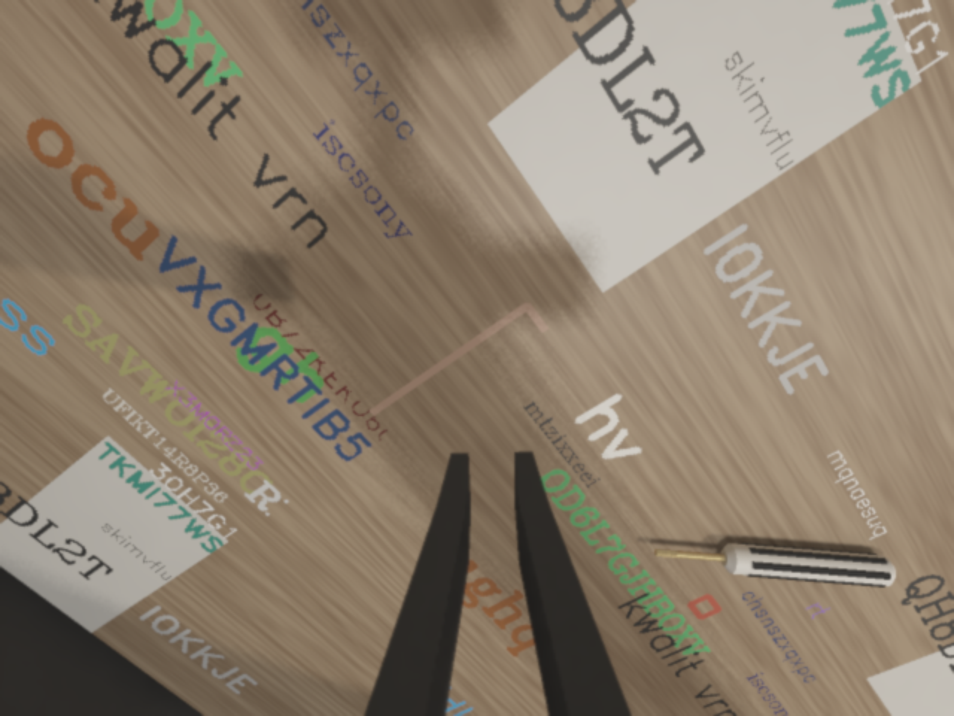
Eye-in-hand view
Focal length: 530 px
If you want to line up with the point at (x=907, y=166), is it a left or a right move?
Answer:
Right
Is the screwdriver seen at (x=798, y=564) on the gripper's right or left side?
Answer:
Right
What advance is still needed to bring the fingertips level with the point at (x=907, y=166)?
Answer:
Around 9.7 centimeters
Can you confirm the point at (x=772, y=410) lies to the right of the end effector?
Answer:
Yep
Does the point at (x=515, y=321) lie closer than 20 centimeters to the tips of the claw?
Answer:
Yep
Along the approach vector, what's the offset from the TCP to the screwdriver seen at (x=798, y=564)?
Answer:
Around 7.6 centimeters
